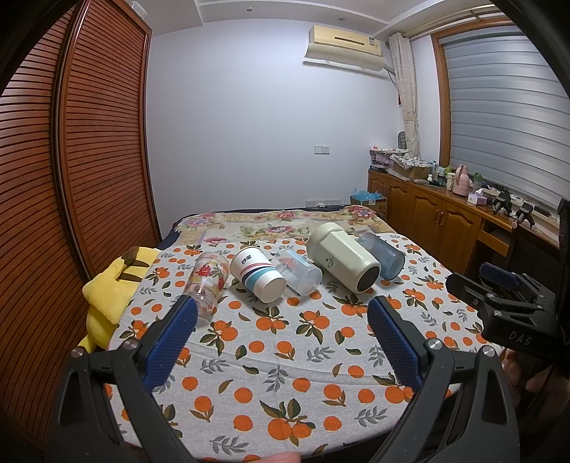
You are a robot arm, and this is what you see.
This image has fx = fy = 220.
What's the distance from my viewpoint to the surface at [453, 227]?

122.9 cm.

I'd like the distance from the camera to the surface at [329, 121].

209.8 cm.

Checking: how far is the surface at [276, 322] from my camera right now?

31.0 cm.

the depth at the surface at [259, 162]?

217.2 cm.

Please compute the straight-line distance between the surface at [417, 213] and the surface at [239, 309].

180.3 cm.

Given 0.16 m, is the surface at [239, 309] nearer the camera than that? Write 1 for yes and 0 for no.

0

